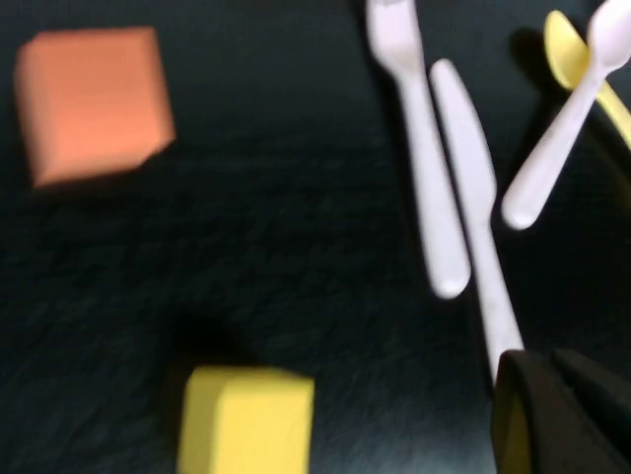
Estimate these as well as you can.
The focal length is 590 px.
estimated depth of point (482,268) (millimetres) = 324
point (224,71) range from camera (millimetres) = 265
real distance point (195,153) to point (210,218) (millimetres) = 29
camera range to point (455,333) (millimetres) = 314
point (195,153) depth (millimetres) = 255
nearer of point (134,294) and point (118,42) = point (118,42)
